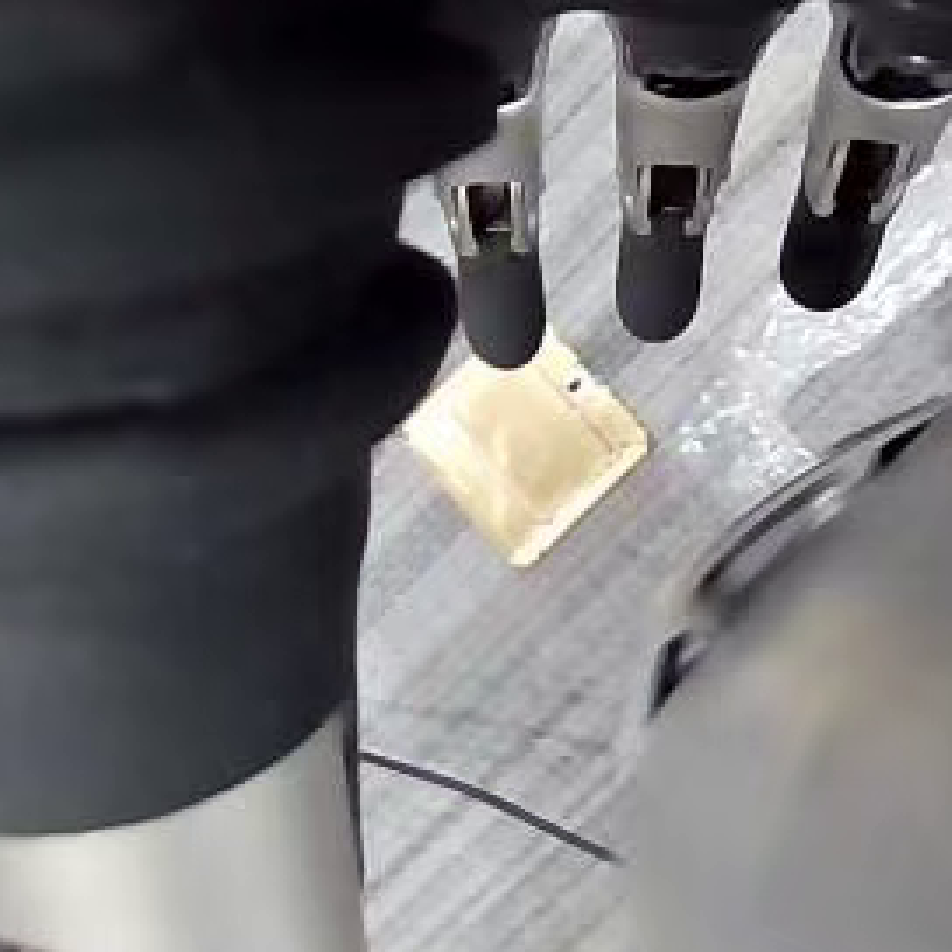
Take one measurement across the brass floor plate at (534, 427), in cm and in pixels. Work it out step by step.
Physical size: about 10.6 cm
Edge pixels: (459, 502), (586, 376)
Apparent size = sqrt((586 - 459)^2 + (502 - 376)^2) = 179 px
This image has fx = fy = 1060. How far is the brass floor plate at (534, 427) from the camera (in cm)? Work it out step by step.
Depth = focal length * physical size / apparent size = 1060 * 10.6 / 179 = 62.8 cm
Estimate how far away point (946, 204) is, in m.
0.583
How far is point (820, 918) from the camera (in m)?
0.112
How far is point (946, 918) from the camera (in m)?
0.096
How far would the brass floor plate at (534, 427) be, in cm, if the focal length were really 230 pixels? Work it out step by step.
Depth = focal length * physical size / apparent size = 230 * 10.6 / 179 = 13.6 cm
